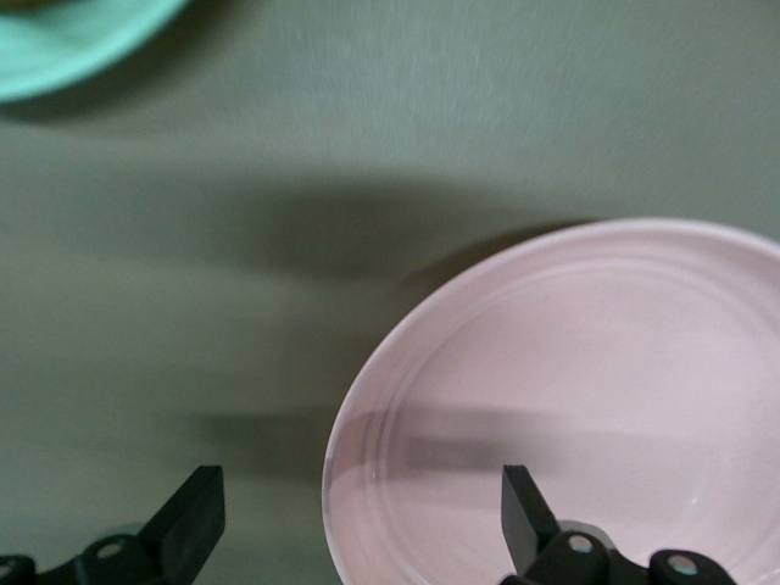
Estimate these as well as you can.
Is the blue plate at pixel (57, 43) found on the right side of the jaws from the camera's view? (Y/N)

N.

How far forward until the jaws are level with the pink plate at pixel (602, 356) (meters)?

0.010 m.

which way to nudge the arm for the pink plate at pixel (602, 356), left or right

Right.

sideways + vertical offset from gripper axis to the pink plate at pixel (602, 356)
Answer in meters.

Right 0.086 m; up 0.040 m.

